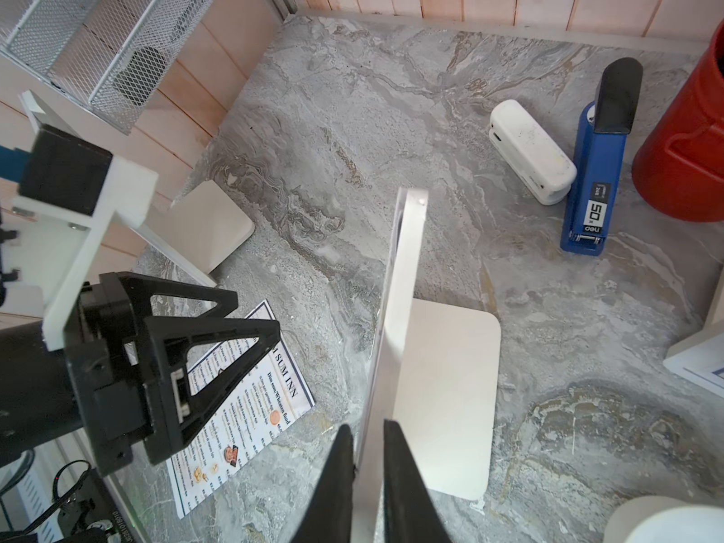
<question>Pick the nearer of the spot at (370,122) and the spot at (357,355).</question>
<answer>spot at (357,355)</answer>
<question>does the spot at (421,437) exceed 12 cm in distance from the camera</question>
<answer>yes</answer>
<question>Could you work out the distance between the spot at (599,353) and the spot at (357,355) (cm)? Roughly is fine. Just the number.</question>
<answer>22</answer>
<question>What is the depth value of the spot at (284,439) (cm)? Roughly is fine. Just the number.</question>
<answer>34</answer>
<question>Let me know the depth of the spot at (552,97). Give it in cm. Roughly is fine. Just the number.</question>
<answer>32</answer>
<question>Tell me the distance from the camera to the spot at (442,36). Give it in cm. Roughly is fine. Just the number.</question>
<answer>40</answer>
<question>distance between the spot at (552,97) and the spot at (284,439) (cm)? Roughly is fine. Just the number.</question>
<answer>45</answer>
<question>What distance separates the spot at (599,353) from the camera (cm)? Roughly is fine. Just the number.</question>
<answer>25</answer>
